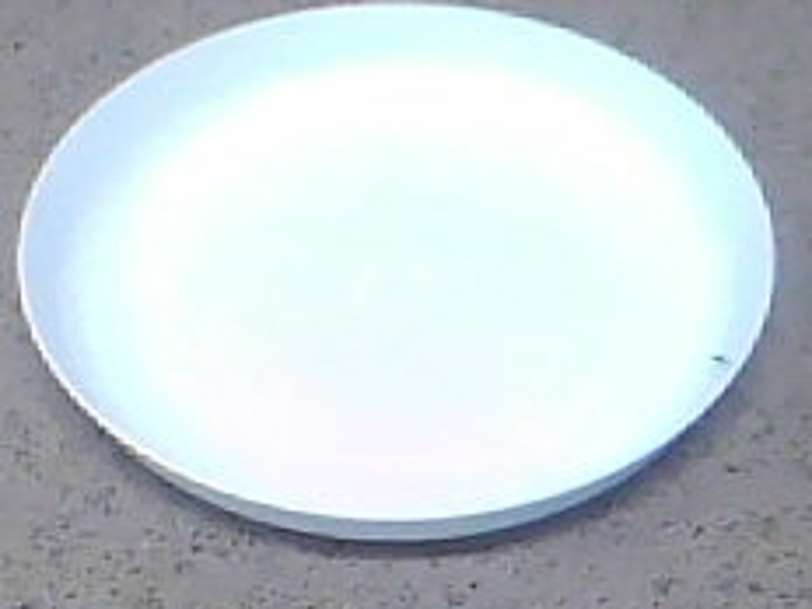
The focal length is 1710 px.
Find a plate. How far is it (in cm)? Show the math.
Location: (386, 267)
Endpoints: (22, 273), (771, 273)
Span in pixels = 771 - 22 = 749 px
True span ≈ 18.1 cm
Depth = focal length × true span / span in pixels = 1710 × 18.1 / 749 = 41.3 cm
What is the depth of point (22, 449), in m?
0.408
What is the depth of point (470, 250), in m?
0.446
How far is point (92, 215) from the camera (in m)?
0.444
